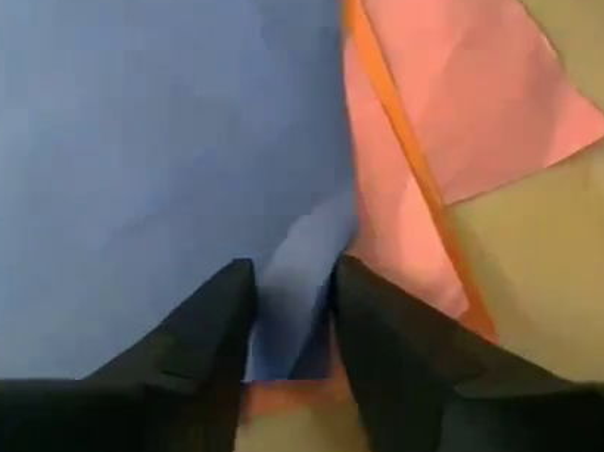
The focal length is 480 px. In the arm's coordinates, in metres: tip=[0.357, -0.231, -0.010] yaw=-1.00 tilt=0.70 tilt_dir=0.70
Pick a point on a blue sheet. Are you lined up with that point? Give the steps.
Blue sheet: pixel (58, 128)
Spot straight below the gripper: (287, 284)
Offset right in the picture ≈ -0.058 m
Offset up in the picture ≈ 0.041 m
Picture right, in the arm's axes = (cos(yaw), sin(yaw)) = (cos(-1.00), sin(-1.00)) = (0.540, -0.841)
Picture up, in the arm's axes = (-sin(yaw), cos(yaw)) = (0.841, 0.540)
Move = offset right * picture right + offset up * picture up = -0.058 * (0.540, -0.841) + 0.041 * (0.841, 0.540) = (0.003, 0.071) m
Target = tip + move = (0.357, -0.231) + (0.003, 0.071) = (0.360, -0.160) m
Distance to move = sqrt(0.003^2 + 0.071^2) = 0.071 m
Lined up (within 0.02 m)? 0.071 >= 0.02, so no
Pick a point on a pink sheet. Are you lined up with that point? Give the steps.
Pink sheet: pixel (500, 115)
Spot straight below the gripper: (287, 284)
Offset right in the picture ≈ 0.052 m
Offset up in the picture ≈ 0.038 m
Picture right, in the arm's axes = (cos(yaw), sin(yaw)) = (cos(-1.00), sin(-1.00)) = (0.540, -0.841)
Picture up, in the arm's axes = (-sin(yaw), cos(yaw)) = (0.841, 0.540)
Move = offset right * picture right + offset up * picture up = 0.052 * (0.540, -0.841) + 0.038 * (0.841, 0.540) = (0.060, -0.023) m
Target = tip + move = (0.357, -0.231) + (0.060, -0.023) = (0.417, -0.254) m
Distance to move = sqrt(0.060^2 + (-0.023)^2) = 0.064 m
Lined up (within 0.02 m)? 0.064 >= 0.02, so no
